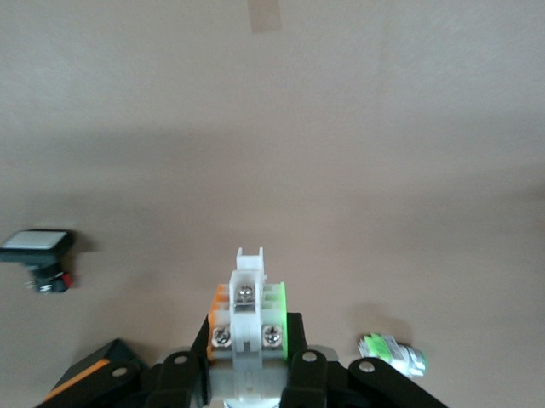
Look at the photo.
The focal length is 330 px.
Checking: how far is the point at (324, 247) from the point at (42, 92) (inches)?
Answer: About 10.9 in.
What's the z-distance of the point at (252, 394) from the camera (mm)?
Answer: About 126 mm.
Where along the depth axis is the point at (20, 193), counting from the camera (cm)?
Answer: About 29.6 cm.
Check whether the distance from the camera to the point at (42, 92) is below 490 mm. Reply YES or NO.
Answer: YES.
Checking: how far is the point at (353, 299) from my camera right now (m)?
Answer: About 0.339 m.
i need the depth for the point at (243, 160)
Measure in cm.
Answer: About 29.0 cm.
